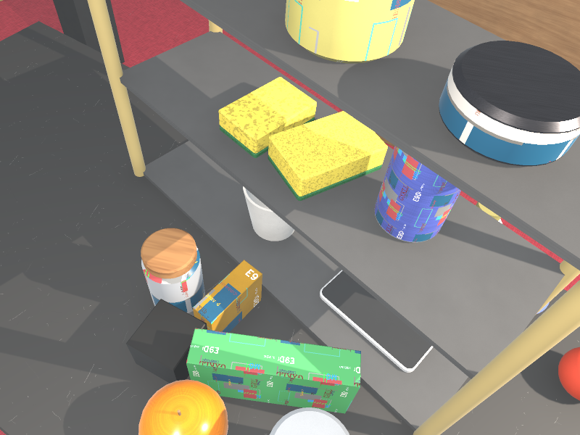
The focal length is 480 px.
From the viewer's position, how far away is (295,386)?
1.550 ft

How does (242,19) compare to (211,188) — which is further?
(211,188)

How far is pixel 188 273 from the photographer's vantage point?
50.4 centimetres

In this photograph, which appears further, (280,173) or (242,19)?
(280,173)

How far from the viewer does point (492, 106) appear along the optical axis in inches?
10.63

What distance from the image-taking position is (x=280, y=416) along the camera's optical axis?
0.516m

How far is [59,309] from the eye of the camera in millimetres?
572

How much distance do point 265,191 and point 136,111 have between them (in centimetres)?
40.7

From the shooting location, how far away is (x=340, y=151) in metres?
0.474

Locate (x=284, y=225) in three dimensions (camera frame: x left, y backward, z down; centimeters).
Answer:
(0.7, -60.6, 1.0)

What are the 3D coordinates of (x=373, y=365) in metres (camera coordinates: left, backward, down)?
(-0.094, -0.551, 0.168)

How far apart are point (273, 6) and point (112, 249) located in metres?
0.387

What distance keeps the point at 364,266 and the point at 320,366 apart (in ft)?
0.355

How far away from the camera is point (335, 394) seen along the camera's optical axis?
18.80 inches

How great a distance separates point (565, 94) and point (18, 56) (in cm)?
87.8

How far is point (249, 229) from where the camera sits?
0.652 metres

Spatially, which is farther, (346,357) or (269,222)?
(269,222)
